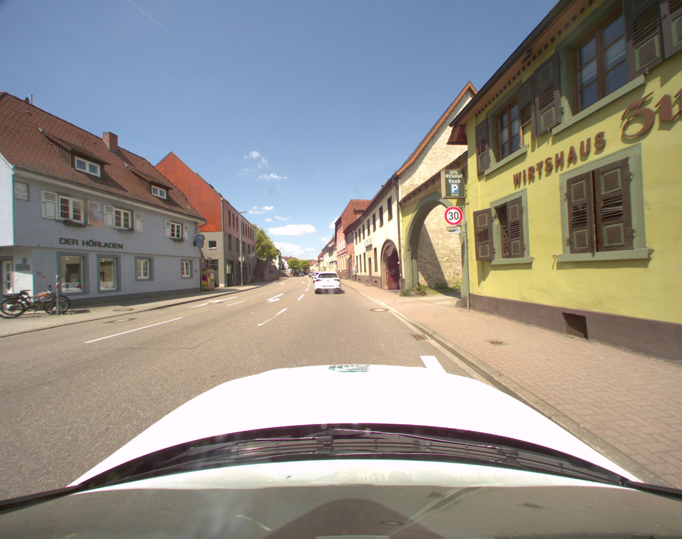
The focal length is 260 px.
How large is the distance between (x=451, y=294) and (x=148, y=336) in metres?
11.6

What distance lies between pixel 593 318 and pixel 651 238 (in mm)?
1486

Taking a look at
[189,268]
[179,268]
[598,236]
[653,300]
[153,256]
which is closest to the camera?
[653,300]

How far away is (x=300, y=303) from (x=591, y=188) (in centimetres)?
1030

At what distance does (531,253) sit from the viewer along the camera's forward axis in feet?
18.8

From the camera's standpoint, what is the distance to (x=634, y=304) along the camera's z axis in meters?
3.88

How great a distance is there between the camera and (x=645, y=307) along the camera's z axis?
3750 millimetres

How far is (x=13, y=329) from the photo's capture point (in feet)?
26.2

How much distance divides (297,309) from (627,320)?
8493 mm

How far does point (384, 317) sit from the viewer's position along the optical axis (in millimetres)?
7953

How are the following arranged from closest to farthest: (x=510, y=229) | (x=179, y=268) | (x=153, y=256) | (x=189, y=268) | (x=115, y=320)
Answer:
(x=510, y=229)
(x=115, y=320)
(x=153, y=256)
(x=179, y=268)
(x=189, y=268)

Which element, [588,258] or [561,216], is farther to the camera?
[561,216]

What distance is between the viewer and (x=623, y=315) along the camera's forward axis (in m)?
3.98

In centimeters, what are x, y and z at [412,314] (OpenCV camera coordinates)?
(211, 146, 808)

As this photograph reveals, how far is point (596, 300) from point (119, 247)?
64.6ft

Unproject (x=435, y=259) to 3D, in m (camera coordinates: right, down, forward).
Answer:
(4.84, -0.48, 13.70)

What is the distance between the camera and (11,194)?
33.6 feet

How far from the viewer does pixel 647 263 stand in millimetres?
3711

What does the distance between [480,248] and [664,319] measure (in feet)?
13.4

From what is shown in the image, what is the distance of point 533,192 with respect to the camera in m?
5.63

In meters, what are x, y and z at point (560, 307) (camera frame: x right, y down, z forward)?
(4.25, 0.78, 5.06)

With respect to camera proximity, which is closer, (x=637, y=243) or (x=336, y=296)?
(x=637, y=243)

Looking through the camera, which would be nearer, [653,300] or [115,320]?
[653,300]
